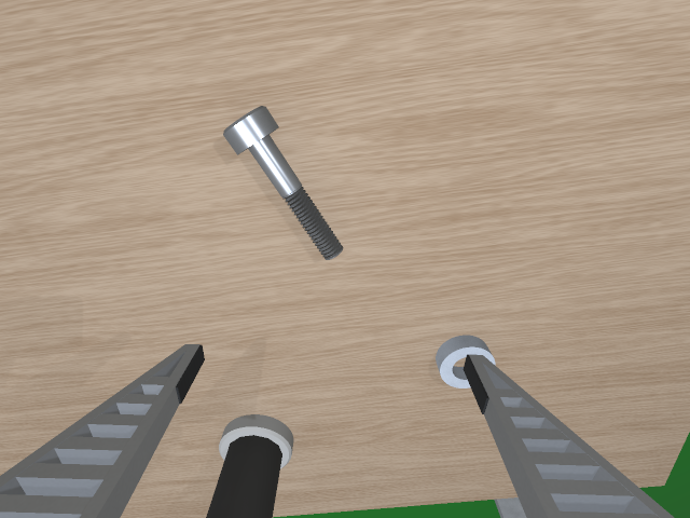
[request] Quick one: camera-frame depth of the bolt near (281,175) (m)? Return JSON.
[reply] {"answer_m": 0.261}
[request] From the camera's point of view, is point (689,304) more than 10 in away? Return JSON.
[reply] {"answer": true}
